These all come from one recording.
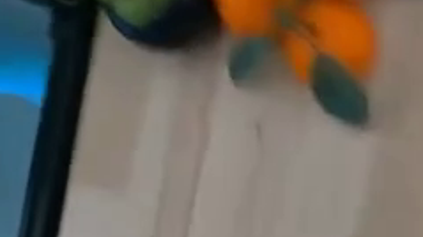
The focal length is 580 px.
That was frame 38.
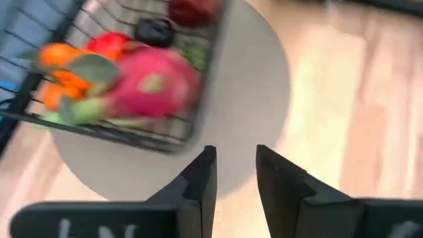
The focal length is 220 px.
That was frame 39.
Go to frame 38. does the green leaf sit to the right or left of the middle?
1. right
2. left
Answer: 1
